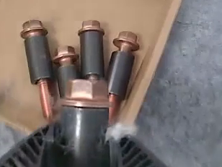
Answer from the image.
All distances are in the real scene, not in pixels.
Based on this photo, what's the distance between the spot at (28, 4) and the spot at (174, 34)? Roughly is fine.
123 millimeters
Is it more than 600 millimeters from the camera to the spot at (182, 162)?
no
how far away is the spot at (78, 58) from the camera in this shot
Roughly is fine.
252 millimeters
